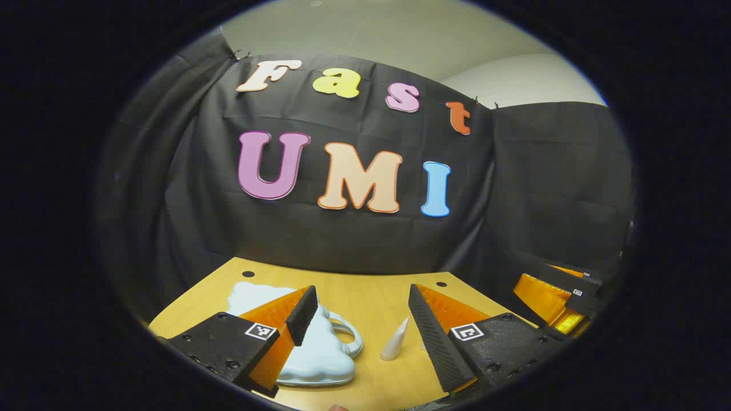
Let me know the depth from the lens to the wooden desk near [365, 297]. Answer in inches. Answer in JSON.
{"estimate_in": 24.8}
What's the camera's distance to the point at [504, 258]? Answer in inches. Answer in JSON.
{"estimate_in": 27.9}
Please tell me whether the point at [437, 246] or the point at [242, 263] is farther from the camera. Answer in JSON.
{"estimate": "point at [437, 246]"}
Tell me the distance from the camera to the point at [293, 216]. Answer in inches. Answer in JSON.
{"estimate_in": 28.3}
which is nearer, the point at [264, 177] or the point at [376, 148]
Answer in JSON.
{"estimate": "point at [264, 177]"}
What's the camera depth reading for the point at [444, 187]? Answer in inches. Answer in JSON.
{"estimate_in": 33.0}
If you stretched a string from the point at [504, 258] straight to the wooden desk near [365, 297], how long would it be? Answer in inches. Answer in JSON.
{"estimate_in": 28.6}
